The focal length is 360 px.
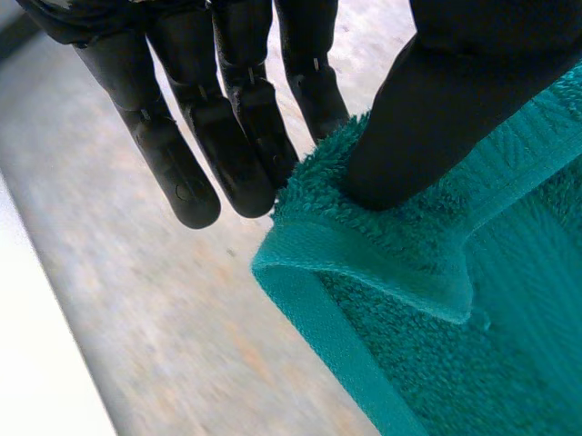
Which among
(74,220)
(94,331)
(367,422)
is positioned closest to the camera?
(367,422)

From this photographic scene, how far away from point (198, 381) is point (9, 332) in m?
0.296

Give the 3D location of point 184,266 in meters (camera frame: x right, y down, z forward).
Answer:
(-0.182, 0.077, 0.602)

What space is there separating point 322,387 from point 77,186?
62.9cm

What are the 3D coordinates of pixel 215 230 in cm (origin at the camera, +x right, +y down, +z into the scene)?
(-13.1, 1.6, 61.8)

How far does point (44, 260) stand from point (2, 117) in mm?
483

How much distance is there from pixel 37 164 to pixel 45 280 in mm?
302

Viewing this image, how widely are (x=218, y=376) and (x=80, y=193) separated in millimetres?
484

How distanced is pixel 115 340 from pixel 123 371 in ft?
0.176

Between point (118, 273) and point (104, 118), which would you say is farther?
point (104, 118)

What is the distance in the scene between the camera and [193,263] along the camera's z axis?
600 mm

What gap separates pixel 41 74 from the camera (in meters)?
0.945

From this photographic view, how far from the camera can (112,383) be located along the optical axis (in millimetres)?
549

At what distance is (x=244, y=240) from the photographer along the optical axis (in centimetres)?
59.5

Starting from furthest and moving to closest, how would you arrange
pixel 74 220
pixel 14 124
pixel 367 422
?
pixel 14 124, pixel 74 220, pixel 367 422

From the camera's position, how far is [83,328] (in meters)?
0.602

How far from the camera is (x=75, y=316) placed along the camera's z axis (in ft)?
2.019

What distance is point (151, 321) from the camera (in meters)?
0.577

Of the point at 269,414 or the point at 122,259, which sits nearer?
the point at 269,414

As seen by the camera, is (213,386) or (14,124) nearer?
(213,386)

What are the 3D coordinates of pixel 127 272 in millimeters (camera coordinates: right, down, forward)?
(-288, 92, 625)

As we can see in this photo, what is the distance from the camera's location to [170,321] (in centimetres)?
56.8

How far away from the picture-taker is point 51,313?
604 millimetres
